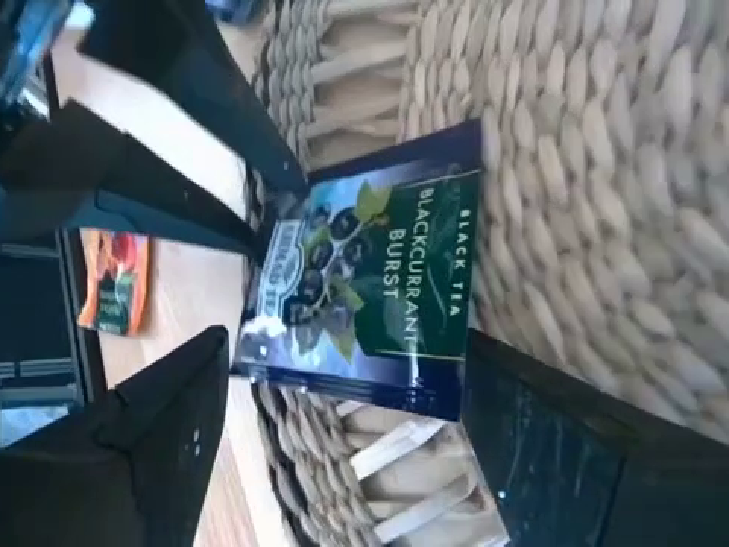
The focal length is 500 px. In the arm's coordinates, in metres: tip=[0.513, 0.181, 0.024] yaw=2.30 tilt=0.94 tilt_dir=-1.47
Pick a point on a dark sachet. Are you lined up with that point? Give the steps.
Dark sachet: at (354, 321)
Going straight down, the gripper lands at: (383, 358)
Gap right in the picture ~ -0.009 m
Gap up in the picture ~ 0.009 m
Picture right, in the arm's axes = (cos(yaw), sin(yaw)) = (cos(2.30), sin(2.30)) = (-0.666, 0.746)
Picture up, in the arm's axes = (-sin(yaw), cos(yaw)) = (-0.746, -0.666)
Move = gap right * picture right + gap up * picture up = -0.009 * (-0.666, 0.746) + 0.009 * (-0.746, -0.666) = (-0.001, -0.013) m
New position = tip + move = (0.513, 0.181) + (-0.001, -0.013) = (0.512, 0.168) m
Distance to move = sqrt((-0.001)**2 + (-0.013)**2) = 0.013 m
Lined up (within 0.02 m)? 0.013 < 0.02, so yes
